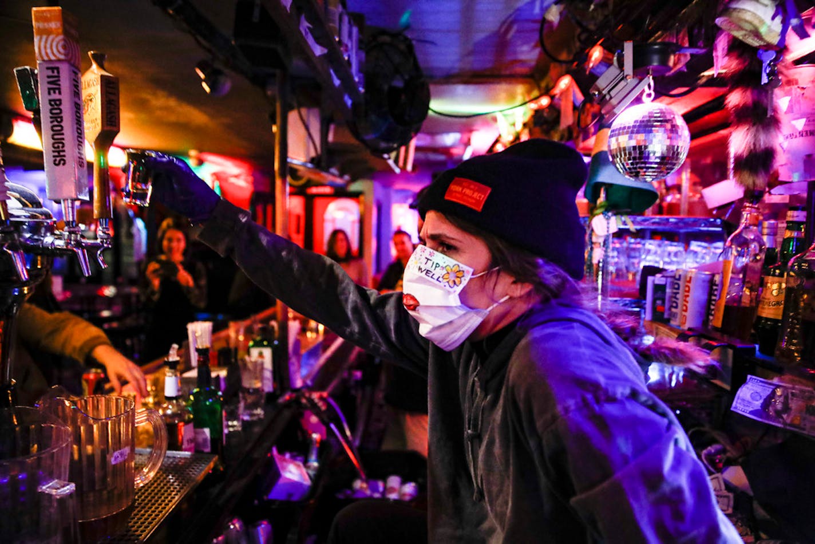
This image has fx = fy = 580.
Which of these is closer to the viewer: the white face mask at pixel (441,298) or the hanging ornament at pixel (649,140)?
the white face mask
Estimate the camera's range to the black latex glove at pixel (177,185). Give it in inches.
around 38.5 inches
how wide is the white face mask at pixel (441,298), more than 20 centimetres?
no
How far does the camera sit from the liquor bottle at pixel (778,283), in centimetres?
around 98.2 centimetres
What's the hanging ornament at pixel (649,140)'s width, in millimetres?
around 153 millimetres
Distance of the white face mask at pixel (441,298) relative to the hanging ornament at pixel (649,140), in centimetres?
around 53.9 centimetres
